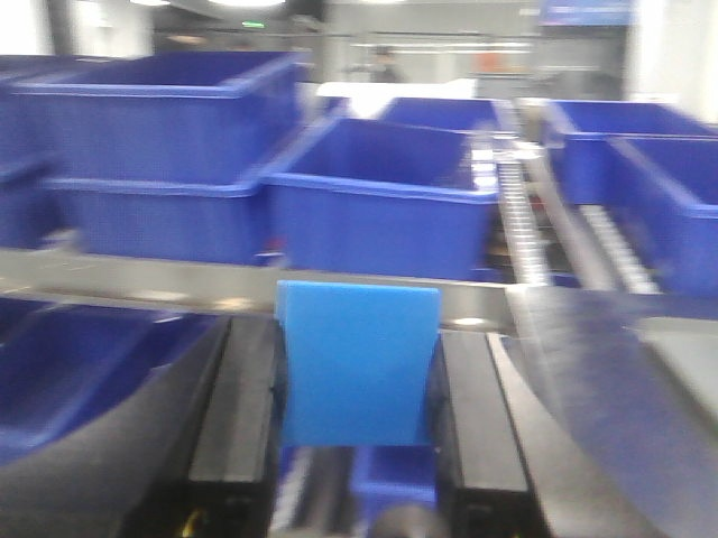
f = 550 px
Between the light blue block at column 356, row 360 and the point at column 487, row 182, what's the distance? 33 inches
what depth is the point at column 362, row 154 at 54 inches
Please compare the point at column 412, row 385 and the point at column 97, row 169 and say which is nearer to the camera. the point at column 412, row 385
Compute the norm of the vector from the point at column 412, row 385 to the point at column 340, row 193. 29 inches
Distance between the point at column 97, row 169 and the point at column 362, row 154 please 26 inches
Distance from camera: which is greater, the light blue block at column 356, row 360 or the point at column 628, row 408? the point at column 628, row 408
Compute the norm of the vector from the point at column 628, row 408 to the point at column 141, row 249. 25 inches
